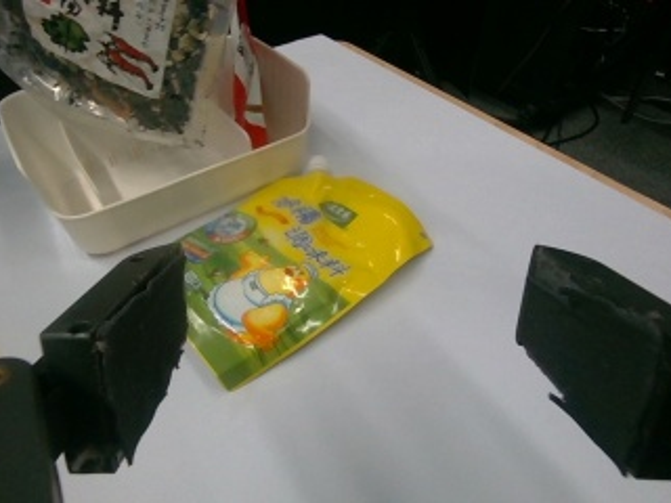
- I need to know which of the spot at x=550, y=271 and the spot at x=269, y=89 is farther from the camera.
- The farther one is the spot at x=269, y=89.
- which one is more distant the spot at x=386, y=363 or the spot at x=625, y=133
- the spot at x=625, y=133
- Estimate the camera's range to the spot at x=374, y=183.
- Estimated at 42.8 centimeters.
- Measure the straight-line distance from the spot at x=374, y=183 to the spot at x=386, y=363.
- I'd say 19.0 centimeters.
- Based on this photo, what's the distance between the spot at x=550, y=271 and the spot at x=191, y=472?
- About 23.1 centimeters.
